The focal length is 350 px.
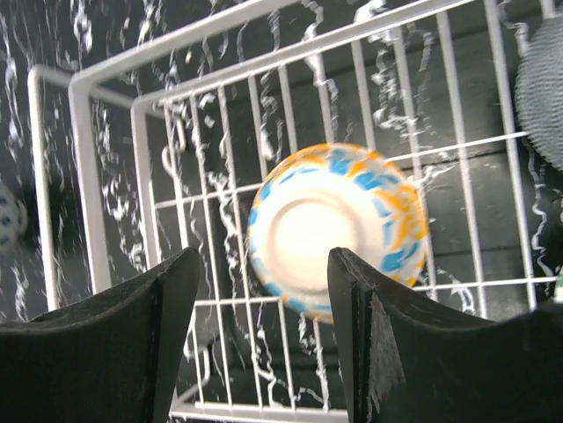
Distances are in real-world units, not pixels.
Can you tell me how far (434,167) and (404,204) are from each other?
78 millimetres

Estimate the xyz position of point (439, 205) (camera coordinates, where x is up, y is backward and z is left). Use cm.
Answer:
(0.7, -25.3, -11.5)

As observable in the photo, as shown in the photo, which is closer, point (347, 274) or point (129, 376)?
point (129, 376)

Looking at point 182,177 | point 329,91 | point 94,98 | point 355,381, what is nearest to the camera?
point 355,381

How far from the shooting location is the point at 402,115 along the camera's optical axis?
26.0 centimetres

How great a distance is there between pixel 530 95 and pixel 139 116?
275mm

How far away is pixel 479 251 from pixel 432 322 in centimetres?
20.8

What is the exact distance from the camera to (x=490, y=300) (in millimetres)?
243

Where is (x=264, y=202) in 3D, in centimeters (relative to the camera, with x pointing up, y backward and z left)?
(0.7, -20.6, 1.1)

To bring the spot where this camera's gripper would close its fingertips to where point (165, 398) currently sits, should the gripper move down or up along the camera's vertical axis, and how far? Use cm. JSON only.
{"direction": "down", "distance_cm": 4.0}

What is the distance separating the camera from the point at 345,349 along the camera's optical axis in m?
0.12

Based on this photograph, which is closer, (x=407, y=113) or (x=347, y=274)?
(x=347, y=274)

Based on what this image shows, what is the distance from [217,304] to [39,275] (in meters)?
0.25

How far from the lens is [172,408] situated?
28.2 cm

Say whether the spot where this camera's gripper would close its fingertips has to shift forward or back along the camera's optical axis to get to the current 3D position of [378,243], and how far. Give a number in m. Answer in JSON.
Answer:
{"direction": "forward", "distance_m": 0.035}

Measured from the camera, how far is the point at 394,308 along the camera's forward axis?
0.08 meters

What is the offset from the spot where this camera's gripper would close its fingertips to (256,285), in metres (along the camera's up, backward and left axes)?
(-0.047, -0.161, 0.015)

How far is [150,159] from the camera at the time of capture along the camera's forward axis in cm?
34.9

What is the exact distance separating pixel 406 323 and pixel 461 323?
1.0cm

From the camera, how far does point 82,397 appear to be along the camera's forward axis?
0.06 metres

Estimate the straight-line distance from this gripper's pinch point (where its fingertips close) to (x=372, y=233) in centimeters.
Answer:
6.6

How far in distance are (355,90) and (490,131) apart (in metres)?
0.10

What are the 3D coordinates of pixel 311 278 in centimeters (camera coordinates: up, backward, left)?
(-3.5, -19.0, -1.6)

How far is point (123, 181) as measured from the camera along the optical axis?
363mm

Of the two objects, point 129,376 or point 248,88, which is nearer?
point 129,376

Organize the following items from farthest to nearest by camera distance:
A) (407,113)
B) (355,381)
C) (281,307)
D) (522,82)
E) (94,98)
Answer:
(94,98) > (281,307) > (407,113) > (522,82) > (355,381)

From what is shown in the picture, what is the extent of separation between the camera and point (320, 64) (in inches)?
11.10
